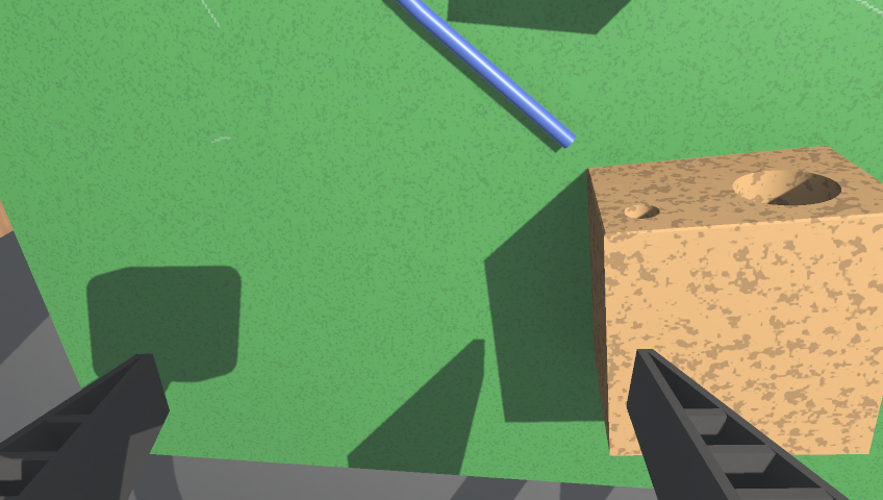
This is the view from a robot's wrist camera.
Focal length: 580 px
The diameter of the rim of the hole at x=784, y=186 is 2.3 centimeters.
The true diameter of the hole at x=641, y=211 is 0.8 centimeters.
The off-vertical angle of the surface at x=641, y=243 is 90°.
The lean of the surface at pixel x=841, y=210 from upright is 1°.
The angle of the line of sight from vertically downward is 28°.
